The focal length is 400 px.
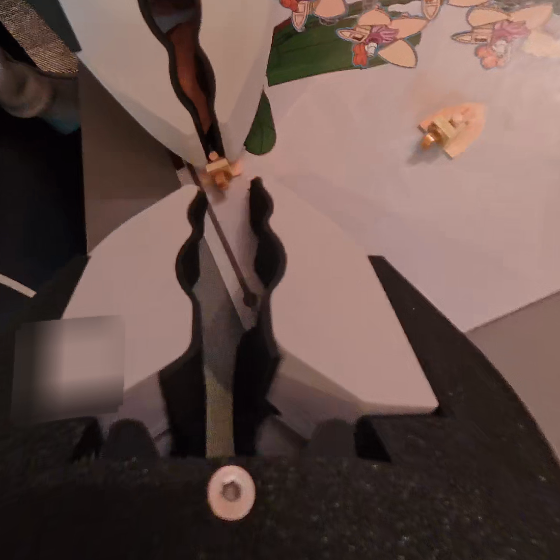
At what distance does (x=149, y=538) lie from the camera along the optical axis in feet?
0.161

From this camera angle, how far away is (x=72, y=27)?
0.318 feet

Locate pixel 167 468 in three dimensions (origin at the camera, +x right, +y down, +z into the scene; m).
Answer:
(-0.015, 0.024, 0.054)

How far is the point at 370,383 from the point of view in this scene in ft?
0.237

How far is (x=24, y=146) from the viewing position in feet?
0.773

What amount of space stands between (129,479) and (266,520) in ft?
0.058

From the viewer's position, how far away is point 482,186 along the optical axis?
13.1cm

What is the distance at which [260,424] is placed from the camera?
0.451ft

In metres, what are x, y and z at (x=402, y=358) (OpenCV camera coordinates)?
(0.021, 0.013, 0.076)

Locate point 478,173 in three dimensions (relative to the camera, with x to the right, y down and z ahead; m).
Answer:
(0.062, -0.036, 0.131)

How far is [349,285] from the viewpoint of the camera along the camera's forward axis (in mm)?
89

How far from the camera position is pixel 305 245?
0.098 meters

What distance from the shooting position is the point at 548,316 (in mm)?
126
